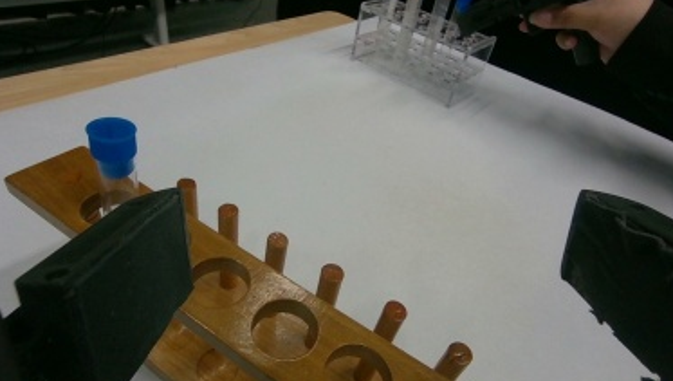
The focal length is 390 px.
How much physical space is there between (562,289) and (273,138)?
0.27 metres

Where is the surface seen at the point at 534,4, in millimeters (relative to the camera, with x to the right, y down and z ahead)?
(196, -184, 383)

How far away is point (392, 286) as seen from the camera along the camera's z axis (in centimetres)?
26.2

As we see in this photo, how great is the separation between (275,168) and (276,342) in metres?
0.17

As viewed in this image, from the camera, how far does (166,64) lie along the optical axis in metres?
0.48

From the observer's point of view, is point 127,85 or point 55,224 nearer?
point 55,224

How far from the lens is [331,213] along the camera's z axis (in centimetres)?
30.4

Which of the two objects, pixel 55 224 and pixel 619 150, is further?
pixel 619 150

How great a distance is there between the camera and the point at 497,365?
0.23 meters

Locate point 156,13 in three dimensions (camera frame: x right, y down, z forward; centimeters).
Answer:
(-77.0, -75.4, 166.6)

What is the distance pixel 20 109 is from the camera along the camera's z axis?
1.109ft

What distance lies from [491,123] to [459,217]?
0.613 ft

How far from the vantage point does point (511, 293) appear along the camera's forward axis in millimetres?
273

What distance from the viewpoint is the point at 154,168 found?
0.31 meters

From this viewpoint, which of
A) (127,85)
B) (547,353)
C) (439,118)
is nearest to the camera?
(547,353)

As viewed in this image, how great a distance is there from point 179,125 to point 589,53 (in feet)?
1.39

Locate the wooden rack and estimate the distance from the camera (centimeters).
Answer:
(49, 185), 16.6 centimeters

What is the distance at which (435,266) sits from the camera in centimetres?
28.1
